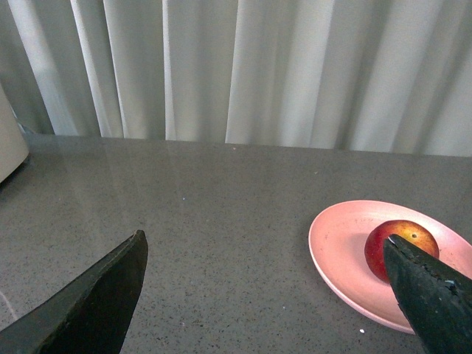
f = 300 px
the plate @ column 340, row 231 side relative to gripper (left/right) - Right.
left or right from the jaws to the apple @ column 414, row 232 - Right.
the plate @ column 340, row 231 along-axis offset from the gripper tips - 27.6 cm.
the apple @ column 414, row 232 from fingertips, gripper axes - 20.5 cm to the right, 15.9 cm down and 19.4 cm forward.
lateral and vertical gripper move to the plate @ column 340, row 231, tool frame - 15.3 cm to the right and 22.5 cm down.
